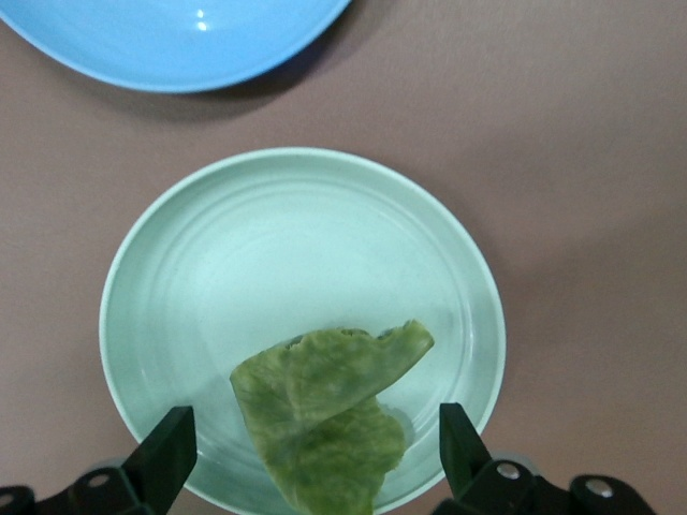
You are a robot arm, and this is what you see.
[INFO] the mint green plate at (273, 246) left/right from fingers (m): left: 0.026
[INFO] up-down alignment to the green wrinkly lettuce at (327, 444), tool frame (m): down: 0.039
[INFO] fingertip-to-blue plate at (148, 45) lateral offset (m): left: 0.078
[INFO] Camera frame vertical offset sign from the gripper axis for the mint green plate at (273, 246): up
[INFO] side offset from the jaws to the green wrinkly lettuce at (327, 444) (m): right: 0.002
[INFO] the blue plate at (148, 45) approach-axis distance ahead of gripper (m): 0.040
